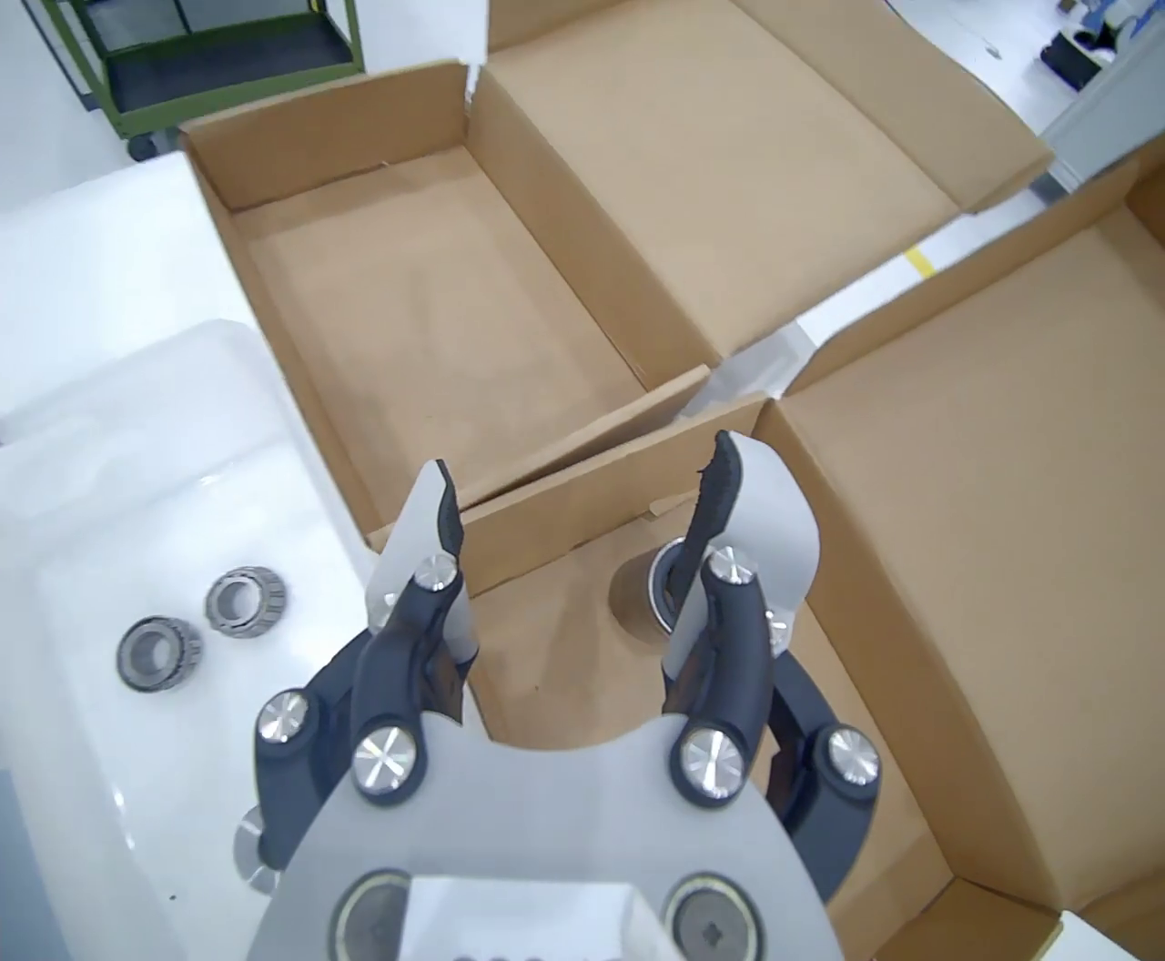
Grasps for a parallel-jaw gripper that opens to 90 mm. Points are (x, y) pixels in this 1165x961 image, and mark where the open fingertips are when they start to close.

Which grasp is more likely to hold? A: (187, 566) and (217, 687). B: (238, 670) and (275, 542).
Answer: B

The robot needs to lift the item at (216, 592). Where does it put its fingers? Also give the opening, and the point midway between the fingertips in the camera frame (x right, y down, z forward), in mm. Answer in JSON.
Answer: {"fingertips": [[238, 661], [263, 548]], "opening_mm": 59, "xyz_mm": [-173, 77, 230]}

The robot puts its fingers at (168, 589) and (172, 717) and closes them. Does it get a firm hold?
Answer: Yes

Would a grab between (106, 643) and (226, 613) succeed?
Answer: No

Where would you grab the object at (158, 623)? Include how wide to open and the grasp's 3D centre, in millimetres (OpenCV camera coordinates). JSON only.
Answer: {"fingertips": [[161, 712], [171, 595]], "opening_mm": 59, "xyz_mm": [-213, 100, 217]}

